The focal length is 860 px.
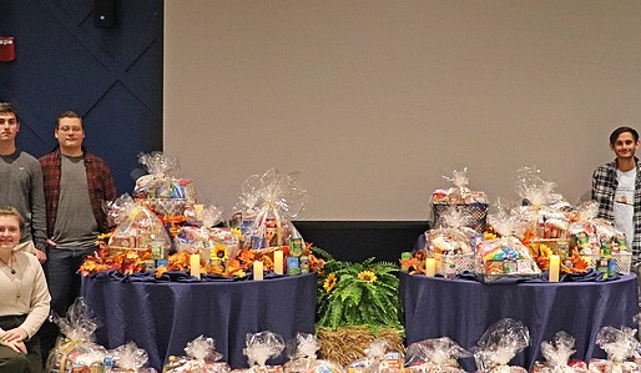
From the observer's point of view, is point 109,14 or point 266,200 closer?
point 266,200

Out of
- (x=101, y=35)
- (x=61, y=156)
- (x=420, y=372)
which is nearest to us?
(x=420, y=372)

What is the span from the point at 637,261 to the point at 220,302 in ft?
8.35

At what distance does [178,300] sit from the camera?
415cm

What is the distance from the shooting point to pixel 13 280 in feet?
13.5

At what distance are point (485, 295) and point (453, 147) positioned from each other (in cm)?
159

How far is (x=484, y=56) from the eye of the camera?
5.60 meters

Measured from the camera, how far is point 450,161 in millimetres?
5577

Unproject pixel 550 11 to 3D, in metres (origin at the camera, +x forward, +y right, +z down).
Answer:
(5.61, 1.51, -1.14)

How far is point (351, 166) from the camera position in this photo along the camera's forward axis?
18.3 ft

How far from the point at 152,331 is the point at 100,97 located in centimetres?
209

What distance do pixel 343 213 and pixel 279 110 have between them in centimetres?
79

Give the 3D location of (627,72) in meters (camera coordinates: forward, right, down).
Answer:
(5.60, 2.02, -0.75)

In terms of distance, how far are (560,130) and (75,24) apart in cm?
326

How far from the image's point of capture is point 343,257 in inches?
221

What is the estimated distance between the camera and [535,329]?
164 inches

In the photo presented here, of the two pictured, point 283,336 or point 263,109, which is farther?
point 263,109

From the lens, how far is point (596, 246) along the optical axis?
14.3 ft

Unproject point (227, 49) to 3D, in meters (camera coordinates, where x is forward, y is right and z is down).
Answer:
(5.63, -0.60, -0.89)

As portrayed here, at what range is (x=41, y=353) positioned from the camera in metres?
4.29

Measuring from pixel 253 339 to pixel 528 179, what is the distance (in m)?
2.05

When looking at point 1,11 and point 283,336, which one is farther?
point 1,11

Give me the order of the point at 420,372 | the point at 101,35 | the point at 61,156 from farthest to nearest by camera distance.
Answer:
the point at 101,35
the point at 61,156
the point at 420,372
